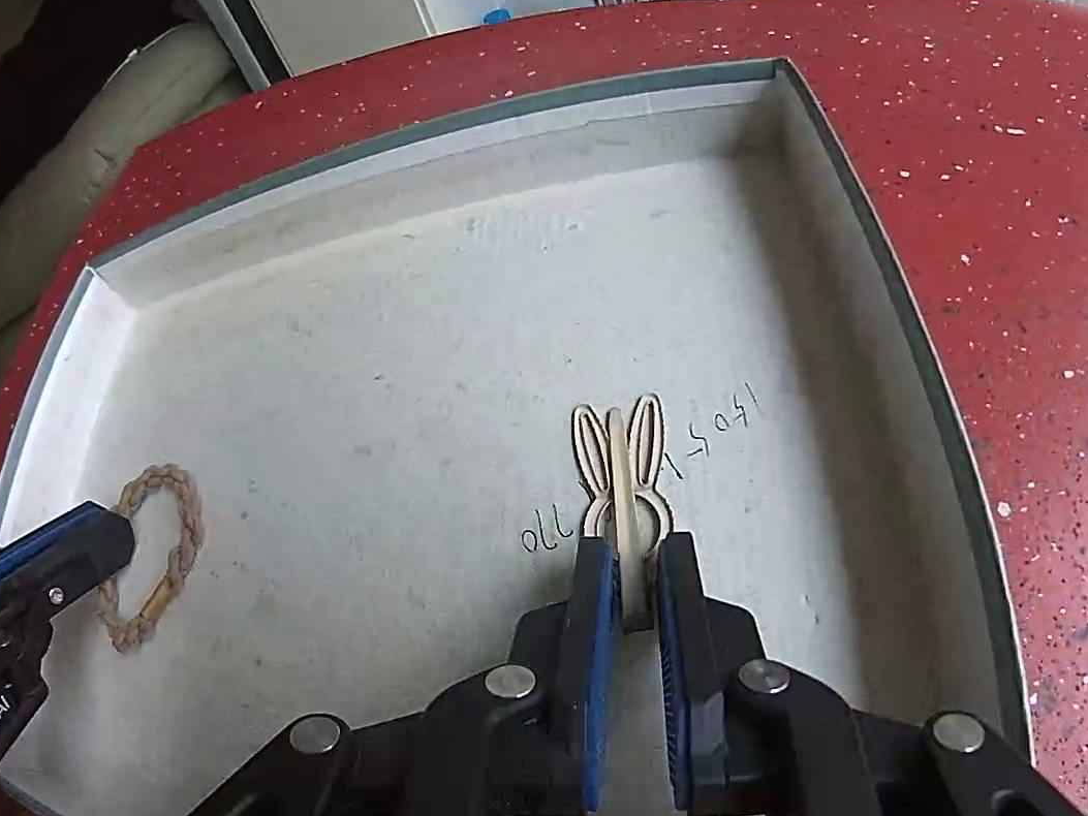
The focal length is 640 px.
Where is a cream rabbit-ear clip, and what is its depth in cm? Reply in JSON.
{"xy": [620, 465], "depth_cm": 14.4}
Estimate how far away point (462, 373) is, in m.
0.17
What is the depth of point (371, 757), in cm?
6.3
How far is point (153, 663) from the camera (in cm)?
13.7
